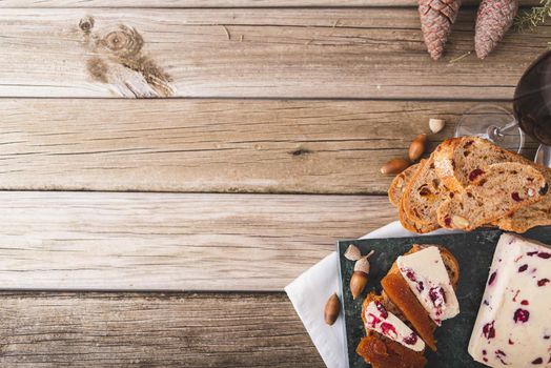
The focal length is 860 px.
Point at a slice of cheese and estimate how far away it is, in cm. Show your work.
Location: (430, 283)
Opposite edges: (413, 253), (449, 318)
Apparent size = √((449 − 413)² + (318 − 253)²) = 74 px
Physical size ≈ 6.6 cm
Distance = focal length × physical size / apparent size = 860 × 6.6 / 74 = 76.7 cm
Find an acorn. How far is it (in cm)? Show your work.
Location: (360, 276)
Opposite edges: (353, 298), (371, 250)
Apparent size = √((371 − 353)² + (298 − 250)²) = 51 px
Physical size ≈ 4.7 cm
Distance = focal length × physical size / apparent size = 860 × 4.7 / 51 = 79.3 cm
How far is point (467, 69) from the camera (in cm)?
84.1
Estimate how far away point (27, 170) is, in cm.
85.7
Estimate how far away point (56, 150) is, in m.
0.856
